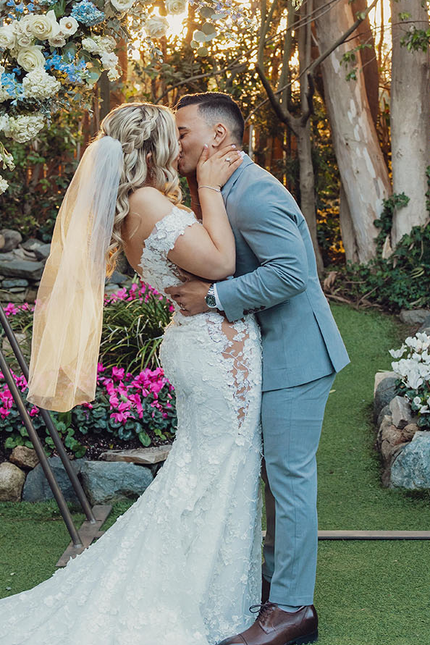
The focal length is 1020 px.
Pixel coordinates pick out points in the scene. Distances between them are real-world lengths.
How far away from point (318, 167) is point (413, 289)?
283 centimetres

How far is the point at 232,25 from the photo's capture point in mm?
4272

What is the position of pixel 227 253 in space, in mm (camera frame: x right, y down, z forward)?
(42, -231, 3374)

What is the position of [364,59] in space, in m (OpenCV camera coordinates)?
(1.62, -2.84, 10.95)

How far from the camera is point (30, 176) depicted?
1036 cm

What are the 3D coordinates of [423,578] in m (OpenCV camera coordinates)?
(0.83, 1.01, 4.13)

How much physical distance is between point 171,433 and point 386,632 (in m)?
2.19

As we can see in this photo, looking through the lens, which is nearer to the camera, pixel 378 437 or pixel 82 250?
pixel 82 250

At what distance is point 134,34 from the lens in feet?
14.0

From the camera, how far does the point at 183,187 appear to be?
9.23 metres

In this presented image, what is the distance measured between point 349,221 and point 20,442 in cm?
586

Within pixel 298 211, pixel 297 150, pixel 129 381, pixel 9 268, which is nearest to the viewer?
pixel 298 211

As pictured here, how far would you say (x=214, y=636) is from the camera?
3.46 metres

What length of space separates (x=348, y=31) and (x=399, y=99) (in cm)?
87

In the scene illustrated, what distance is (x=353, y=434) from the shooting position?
6394mm

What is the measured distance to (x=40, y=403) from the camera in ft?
11.6

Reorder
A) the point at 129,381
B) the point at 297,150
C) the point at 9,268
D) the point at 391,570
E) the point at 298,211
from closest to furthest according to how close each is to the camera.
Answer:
1. the point at 298,211
2. the point at 391,570
3. the point at 129,381
4. the point at 9,268
5. the point at 297,150

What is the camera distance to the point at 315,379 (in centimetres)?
351

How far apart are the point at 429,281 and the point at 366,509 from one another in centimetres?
420

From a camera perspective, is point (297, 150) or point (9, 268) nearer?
point (9, 268)

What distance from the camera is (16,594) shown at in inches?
152

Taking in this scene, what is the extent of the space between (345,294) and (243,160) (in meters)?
6.31

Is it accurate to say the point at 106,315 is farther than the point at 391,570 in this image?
Yes
